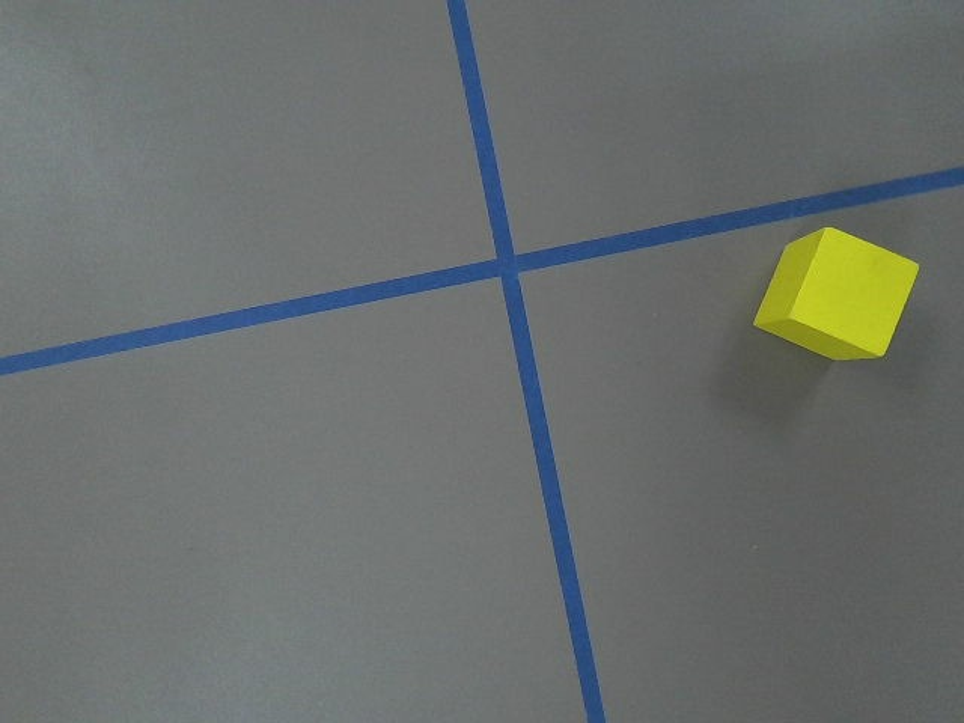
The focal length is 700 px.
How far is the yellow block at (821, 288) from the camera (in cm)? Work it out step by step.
Actual size ≈ 6.4 cm
Edge pixels: (777, 270), (898, 320)
Apparent size = √((898 − 777)² + (320 − 270)²) = 131 px
Distance from the camera = focal length × actual size ÷ apparent size = 700 × 6.4 ÷ 131 = 34.2 cm
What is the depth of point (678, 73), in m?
0.390
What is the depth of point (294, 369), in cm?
39.9
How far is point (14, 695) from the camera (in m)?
0.406
